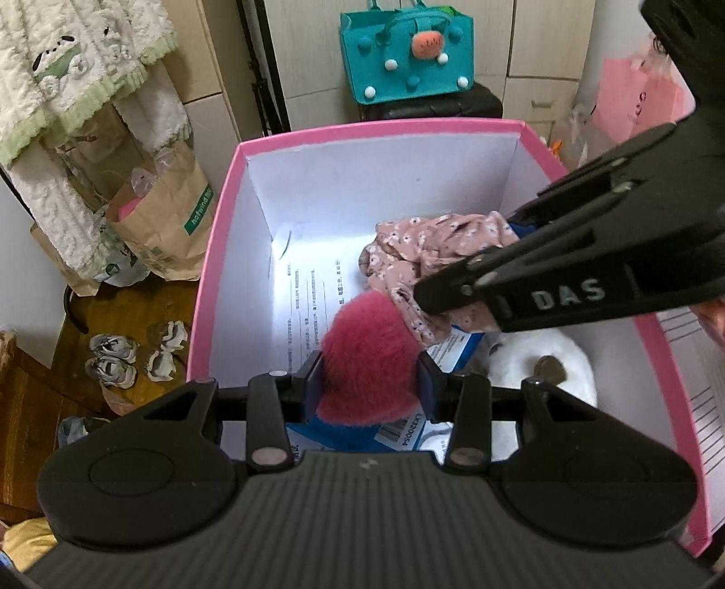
Which side of the pink paper bag @ (628, 111) is the red puff on in the image, left or right?
Answer: Left.
The pink paper bag @ (628, 111) doesn't move. Which direction in the frame, up or down, does the red puff have to travel to reach it?
Answer: Up.
With an aperture of 10cm, is the gripper too narrow for the red puff?
Answer: No.
in terms of distance from the camera, is the red puff farther or closer than the pink paper bag @ (628, 111)?
Answer: Closer.
